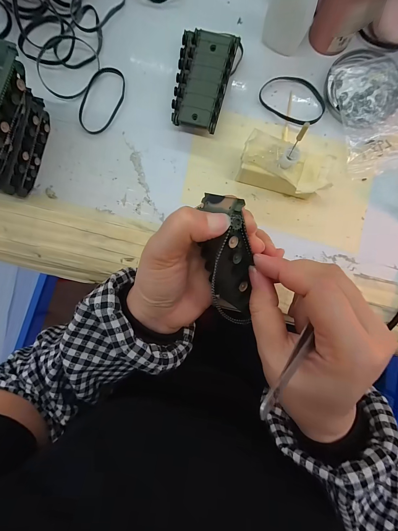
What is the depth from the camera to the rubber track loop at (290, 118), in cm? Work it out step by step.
Edge pixels: (259, 100), (323, 100)
True span across the view ~ 6.9 cm
Span in the image = 323 - 259 = 64 px
Focal length ~ 240 px
Depth = focal length * true span / span in the image = 240 * 6.9 / 64 = 25.9 cm
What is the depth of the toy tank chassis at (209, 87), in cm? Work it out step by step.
Edge pixels: (212, 31), (196, 127)
True span across the view ~ 9.8 cm
Span in the image = sqrt((212 - 196)**2 + (127 - 31)**2) = 97 px
Depth = focal length * true span / span in the image = 240 * 9.8 / 97 = 24.2 cm
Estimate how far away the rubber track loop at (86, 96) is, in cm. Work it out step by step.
Edge pixels: (117, 69), (86, 132)
True span across the view ~ 7.5 cm
Span in the image = sqrt((117 - 86)**2 + (132 - 69)**2) = 70 px
Depth = focal length * true span / span in the image = 240 * 7.5 / 70 = 25.7 cm
